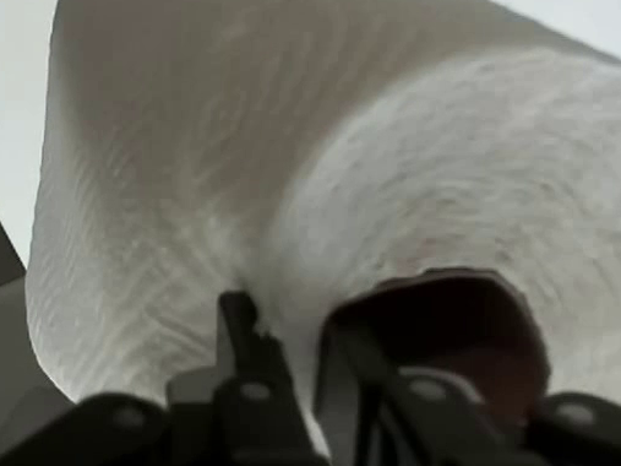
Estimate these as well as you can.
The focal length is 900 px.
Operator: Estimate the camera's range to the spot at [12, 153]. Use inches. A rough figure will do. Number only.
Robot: 30
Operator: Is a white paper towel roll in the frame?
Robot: Yes
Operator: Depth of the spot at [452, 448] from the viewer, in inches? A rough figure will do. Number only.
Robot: 4
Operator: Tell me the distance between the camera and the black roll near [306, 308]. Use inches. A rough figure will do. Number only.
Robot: No black roll in view
